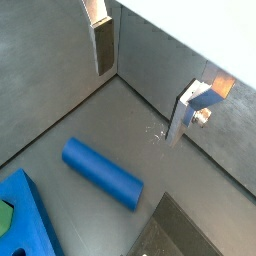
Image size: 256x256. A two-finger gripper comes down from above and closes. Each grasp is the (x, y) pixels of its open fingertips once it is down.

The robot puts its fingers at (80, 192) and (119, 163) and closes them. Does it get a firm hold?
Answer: Yes

